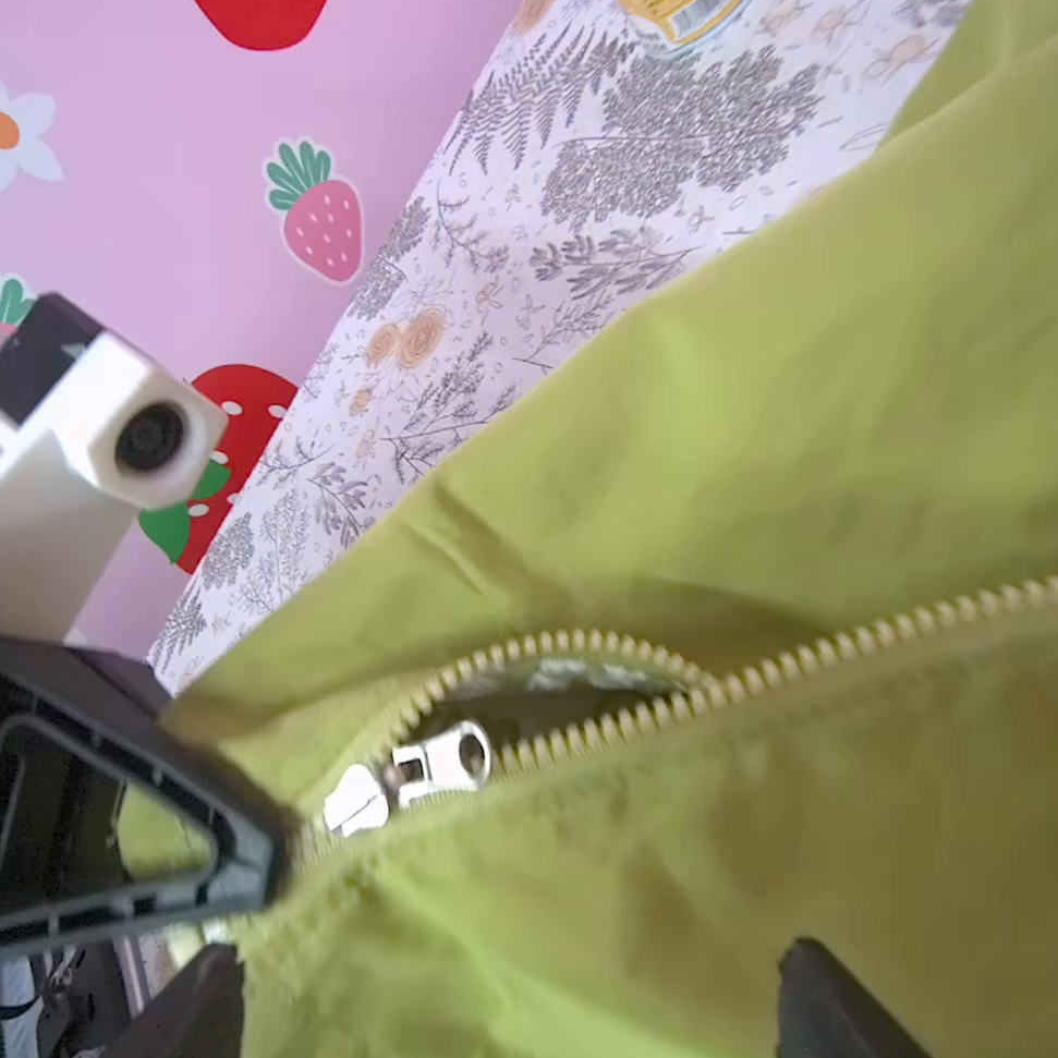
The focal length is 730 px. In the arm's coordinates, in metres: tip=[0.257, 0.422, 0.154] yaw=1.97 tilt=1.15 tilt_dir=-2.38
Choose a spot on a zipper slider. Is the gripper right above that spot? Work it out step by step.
Zipper slider: at (439, 765)
Spot straight below the gripper: (845, 1020)
Gap right in the image ≈ -0.036 m
Gap up in the image ≈ 0.041 m
Image right, in the arm's axes = (cos(yaw), sin(yaw)) = (cos(1.97), sin(1.97)) = (-0.389, 0.921)
Image up, in the arm's axes = (-sin(yaw), cos(yaw)) = (-0.921, -0.389)
Move = gap right × image right + gap up × image up = -0.036 × (-0.389, 0.921) + 0.041 × (-0.921, -0.389) = (-0.024, -0.049) m
Goal = tip + move = (0.257, 0.422) + (-0.024, -0.049) = (0.233, 0.373) m
Length of the move = √((-0.024)² + (-0.049)²) = 0.055 m
Lined up (within 0.02 m)? 0.055 ≥ 0.02, so no
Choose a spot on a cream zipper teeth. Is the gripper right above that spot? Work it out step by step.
Cream zipper teeth: at (992, 602)
Spot straight below the gripper: (845, 1020)
Gap right in the image ≈ 0.064 m
Gap up in the image ≈ 0.062 m
Image right, in the arm's axes = (cos(yaw), sin(yaw)) = (cos(1.97), sin(1.97)) = (-0.389, 0.921)
Image up, in the arm's axes = (-sin(yaw), cos(yaw)) = (-0.921, -0.389)
Move = gap right × image right + gap up × image up = 0.064 × (-0.389, 0.921) + 0.062 × (-0.921, -0.389) = (-0.082, 0.035) m
Goal = tip + move = (0.257, 0.422) + (-0.082, 0.035) = (0.175, 0.457) m
Length of the move = √((-0.082)² + 0.035²) = 0.089 m
Lined up (within 0.02 m)? 0.089 ≥ 0.02, so no
